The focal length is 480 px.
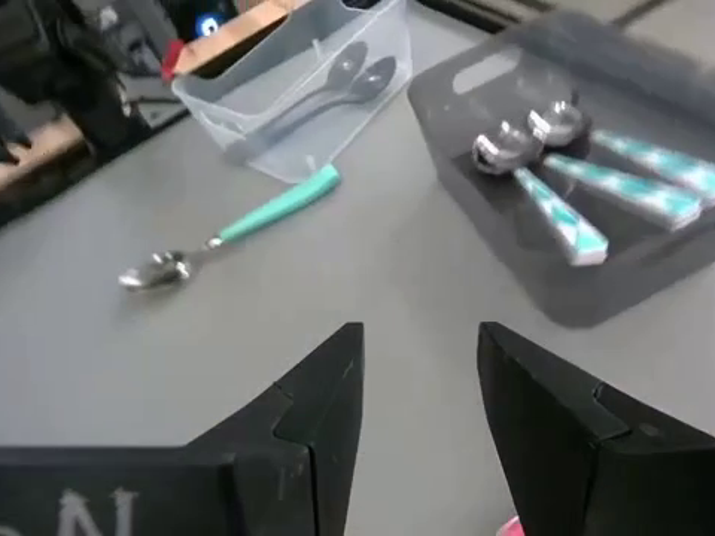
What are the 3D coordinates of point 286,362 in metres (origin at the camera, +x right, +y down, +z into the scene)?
(-0.047, 0.063, 0.328)

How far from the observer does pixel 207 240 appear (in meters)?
0.419

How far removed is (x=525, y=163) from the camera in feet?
1.105

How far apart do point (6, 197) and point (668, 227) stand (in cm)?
58.7

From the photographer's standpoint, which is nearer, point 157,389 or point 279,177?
point 157,389

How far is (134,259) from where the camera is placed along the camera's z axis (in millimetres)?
433

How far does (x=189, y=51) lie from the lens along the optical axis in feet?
2.035

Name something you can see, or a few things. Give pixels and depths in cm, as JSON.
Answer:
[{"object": "teal-handled spoon", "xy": [233, 230], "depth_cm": 40.1}]

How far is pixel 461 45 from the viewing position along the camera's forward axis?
0.475m

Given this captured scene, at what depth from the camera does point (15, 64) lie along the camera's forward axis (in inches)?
16.56

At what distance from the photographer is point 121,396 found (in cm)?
35.4

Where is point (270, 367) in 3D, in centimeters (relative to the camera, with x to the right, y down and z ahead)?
(-5.8, 6.6, 33.0)

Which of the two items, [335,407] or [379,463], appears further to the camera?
[379,463]

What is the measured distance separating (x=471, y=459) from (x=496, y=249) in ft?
0.433

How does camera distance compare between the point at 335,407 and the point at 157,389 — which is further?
the point at 157,389

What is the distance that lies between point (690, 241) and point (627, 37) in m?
0.161

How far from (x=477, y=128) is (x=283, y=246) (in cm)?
17.8

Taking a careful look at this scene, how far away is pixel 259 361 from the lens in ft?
1.099
